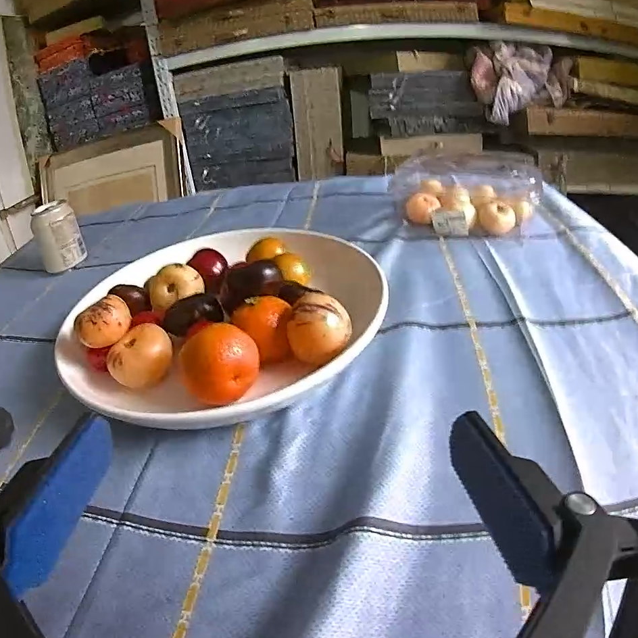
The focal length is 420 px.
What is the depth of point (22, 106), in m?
1.338
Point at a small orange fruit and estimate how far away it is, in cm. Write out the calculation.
Position in the image: (261, 315)
Edge pixels: (250, 298), (290, 356)
Apparent size = sqrt((290 - 250)**2 + (356 - 298)**2) = 70 px
True size ~ 4.6 cm
Distance from the camera = focal length * true size / apparent size = 420 * 4.6 / 70 = 27.6 cm
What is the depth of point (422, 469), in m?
0.193
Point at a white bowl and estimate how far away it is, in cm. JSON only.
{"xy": [344, 272], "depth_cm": 34.4}
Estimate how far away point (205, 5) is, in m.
1.054
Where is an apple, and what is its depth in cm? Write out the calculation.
Position in the image: (178, 281)
Edge pixels: (150, 296), (198, 272)
Apparent size = sqrt((198 - 150)**2 + (296 - 272)**2) = 54 px
True size ~ 4.4 cm
Distance from the camera = focal length * true size / apparent size = 420 * 4.4 / 54 = 34.2 cm
